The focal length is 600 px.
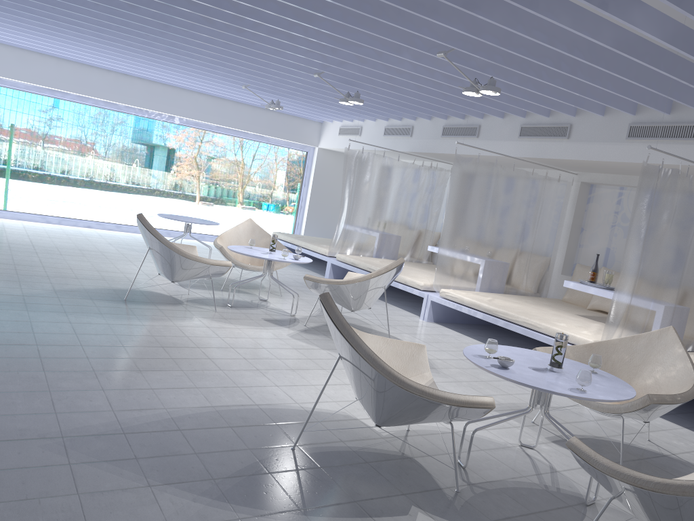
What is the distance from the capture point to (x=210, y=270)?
517 centimetres

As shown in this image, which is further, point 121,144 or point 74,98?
point 121,144

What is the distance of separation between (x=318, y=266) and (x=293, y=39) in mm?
4925

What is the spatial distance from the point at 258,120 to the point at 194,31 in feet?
16.1

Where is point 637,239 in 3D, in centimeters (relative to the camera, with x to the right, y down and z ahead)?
(228, -16, 472)

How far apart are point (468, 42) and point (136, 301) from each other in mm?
3466

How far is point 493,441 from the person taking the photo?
336 centimetres

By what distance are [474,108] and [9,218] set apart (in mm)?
6867

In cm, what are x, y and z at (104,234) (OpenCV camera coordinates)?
(-367, -40, 912)

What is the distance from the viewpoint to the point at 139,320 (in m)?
4.58

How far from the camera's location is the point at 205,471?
96.8 inches

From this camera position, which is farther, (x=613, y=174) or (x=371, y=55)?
(x=613, y=174)

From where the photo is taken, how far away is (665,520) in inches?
75.4

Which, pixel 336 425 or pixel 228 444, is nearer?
pixel 228 444

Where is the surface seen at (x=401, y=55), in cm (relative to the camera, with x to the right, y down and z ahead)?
(47, -176, 517)

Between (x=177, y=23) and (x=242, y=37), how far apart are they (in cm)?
61

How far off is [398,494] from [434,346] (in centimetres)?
300

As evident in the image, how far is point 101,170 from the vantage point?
36.1 ft

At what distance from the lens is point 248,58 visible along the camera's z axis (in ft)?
21.7

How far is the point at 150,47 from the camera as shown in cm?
706

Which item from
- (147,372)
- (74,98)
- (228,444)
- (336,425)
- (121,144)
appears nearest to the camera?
(228,444)

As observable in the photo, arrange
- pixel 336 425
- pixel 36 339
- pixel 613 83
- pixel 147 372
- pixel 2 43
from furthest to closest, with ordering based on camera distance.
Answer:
pixel 2 43 > pixel 613 83 > pixel 36 339 > pixel 147 372 > pixel 336 425

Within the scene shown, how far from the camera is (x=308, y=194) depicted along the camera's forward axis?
11369 millimetres
